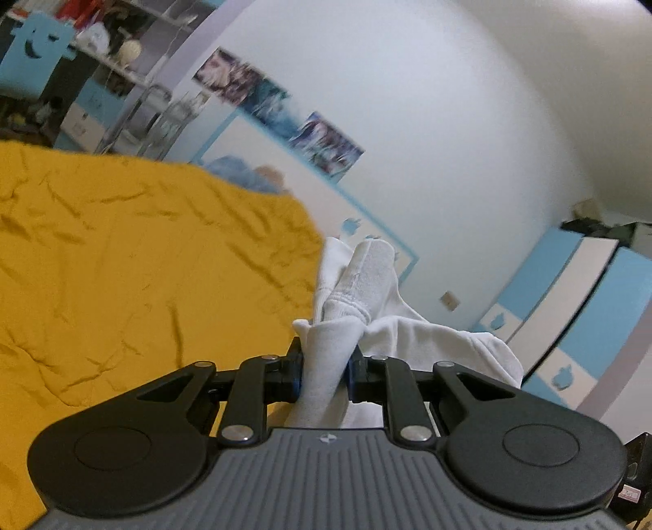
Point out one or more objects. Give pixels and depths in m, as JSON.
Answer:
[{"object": "wrinkled mustard bedspread", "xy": [135, 261], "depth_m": 0.490}]

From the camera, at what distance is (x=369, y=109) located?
1741 mm

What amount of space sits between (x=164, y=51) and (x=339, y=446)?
215.6cm

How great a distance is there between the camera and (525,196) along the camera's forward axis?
1931 mm

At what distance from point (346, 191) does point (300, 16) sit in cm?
130.1

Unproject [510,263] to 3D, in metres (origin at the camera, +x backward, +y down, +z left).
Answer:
(-2.062, -0.066, -1.404)

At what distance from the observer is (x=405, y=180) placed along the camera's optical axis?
1.877 meters

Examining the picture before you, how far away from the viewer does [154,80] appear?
1374 mm

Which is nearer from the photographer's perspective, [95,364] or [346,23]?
[95,364]

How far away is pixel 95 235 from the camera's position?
433 millimetres

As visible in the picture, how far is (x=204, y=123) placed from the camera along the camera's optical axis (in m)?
1.679

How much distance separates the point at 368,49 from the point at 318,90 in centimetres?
46.9

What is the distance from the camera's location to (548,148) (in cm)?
182.5

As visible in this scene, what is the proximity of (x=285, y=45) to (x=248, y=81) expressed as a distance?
1.163 ft

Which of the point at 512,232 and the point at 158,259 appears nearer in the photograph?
the point at 158,259

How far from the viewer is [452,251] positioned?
2.016 m

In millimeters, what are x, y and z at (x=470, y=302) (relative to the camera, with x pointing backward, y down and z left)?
(-2119, 234, -1063)

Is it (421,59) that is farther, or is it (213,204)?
(421,59)
